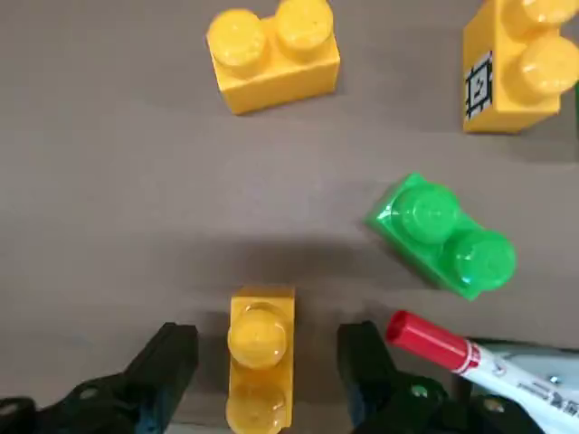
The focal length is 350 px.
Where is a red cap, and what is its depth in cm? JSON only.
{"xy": [409, 332], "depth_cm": 14.9}
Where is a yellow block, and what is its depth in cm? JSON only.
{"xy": [278, 59], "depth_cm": 17.1}
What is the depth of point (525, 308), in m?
0.203
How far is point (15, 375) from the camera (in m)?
0.207
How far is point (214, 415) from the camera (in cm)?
20.4
